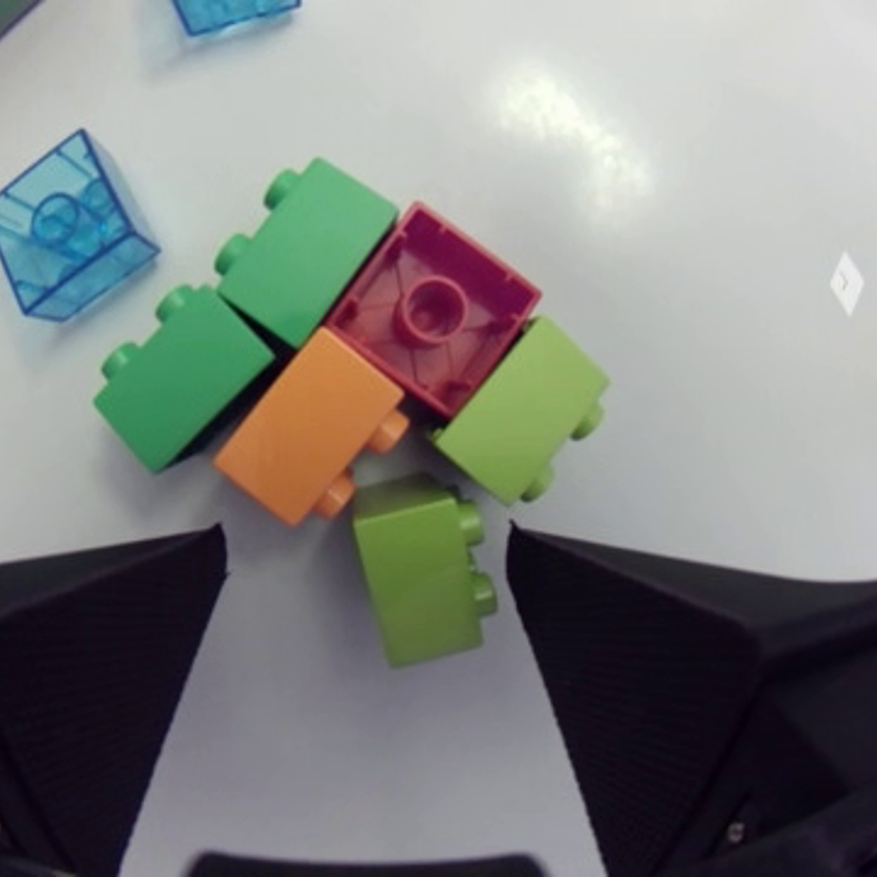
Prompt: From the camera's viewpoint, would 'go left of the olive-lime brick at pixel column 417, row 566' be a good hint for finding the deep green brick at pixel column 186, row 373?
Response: yes

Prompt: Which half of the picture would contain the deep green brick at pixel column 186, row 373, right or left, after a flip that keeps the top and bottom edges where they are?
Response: right

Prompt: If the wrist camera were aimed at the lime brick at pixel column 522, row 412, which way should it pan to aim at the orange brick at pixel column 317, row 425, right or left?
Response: left

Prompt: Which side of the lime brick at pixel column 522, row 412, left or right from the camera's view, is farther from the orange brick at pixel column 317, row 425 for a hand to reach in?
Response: right

